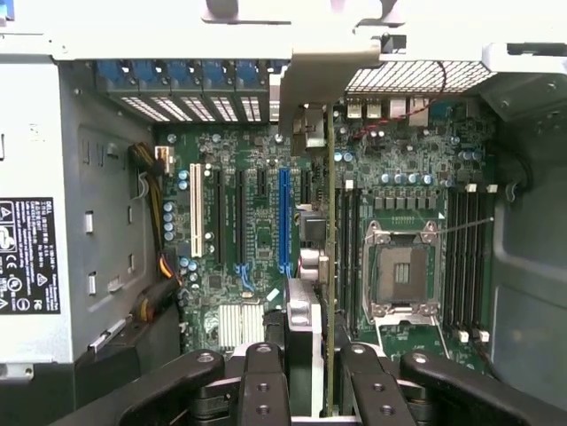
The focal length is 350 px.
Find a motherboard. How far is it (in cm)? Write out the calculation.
Pixel: (243, 230)
Edges: (164, 222), (488, 235)
Apparent size = sqrt((488 - 164)^2 + (235 - 222)^2) = 324 px
Physical size: about 31.4 cm
Depth = focal length * physical size / apparent size = 350 * 31.4 / 324 = 33.9 cm
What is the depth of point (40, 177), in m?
0.18
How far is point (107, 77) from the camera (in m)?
0.21
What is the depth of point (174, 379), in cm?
8.9
